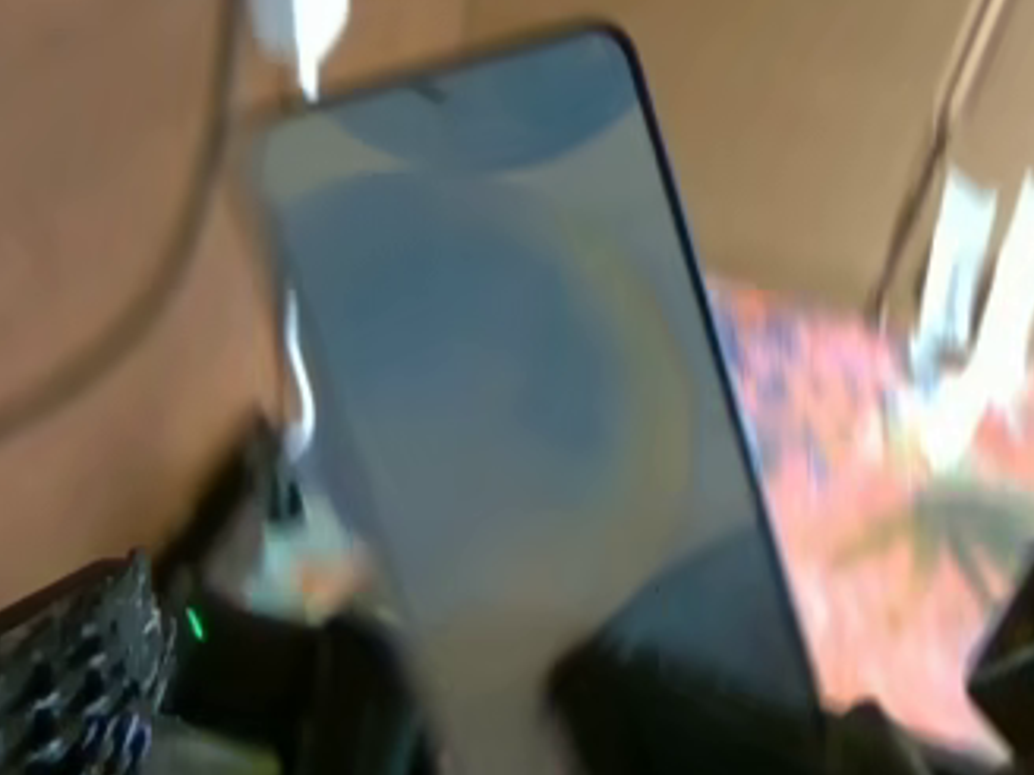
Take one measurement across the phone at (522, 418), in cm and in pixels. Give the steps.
Real size ≈ 11.0 cm
Edge pixels: (424, 74), (585, 638)
Size in pixels = sqrt((585 - 424)^2 + (638 - 74)^2) = 587 px
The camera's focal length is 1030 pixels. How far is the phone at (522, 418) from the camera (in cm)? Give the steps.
Distance from the camera = focal length * real size / size in pixels = 1030 * 11.0 / 587 = 19.3 cm
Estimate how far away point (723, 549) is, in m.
0.198
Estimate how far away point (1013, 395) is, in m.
1.062
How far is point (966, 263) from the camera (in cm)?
99.0
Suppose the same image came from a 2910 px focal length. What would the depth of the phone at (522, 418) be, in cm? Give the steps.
Distance from the camera = focal length * real size / size in pixels = 2910 * 11.0 / 587 = 54.5 cm
